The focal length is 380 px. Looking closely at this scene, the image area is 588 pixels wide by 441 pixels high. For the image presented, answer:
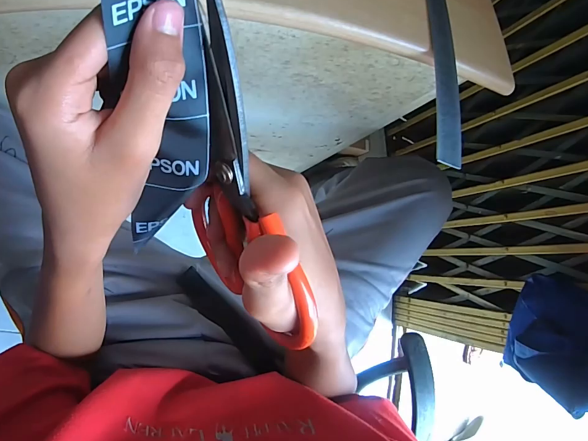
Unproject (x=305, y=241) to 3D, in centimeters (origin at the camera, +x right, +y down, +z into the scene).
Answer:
(0.6, 1.1, 19.8)

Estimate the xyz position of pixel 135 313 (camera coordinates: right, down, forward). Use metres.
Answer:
(-0.164, 0.099, 0.365)

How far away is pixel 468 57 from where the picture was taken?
1.053 ft

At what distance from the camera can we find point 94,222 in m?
0.156

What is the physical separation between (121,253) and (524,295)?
680mm

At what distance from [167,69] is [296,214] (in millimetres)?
99

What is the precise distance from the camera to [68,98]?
0.363ft

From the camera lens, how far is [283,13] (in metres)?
0.260

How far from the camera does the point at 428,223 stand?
0.527 metres

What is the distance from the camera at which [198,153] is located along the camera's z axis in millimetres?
168

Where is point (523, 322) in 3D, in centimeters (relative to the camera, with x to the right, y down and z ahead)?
(41.5, 16.8, 55.8)

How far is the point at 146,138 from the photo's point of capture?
134 millimetres

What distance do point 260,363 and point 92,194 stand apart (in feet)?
1.018

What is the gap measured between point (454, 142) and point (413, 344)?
0.304 meters

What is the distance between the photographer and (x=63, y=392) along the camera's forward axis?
24.9 centimetres

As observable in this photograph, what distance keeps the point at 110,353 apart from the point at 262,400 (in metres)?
0.166

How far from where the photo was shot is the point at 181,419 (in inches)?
10.85
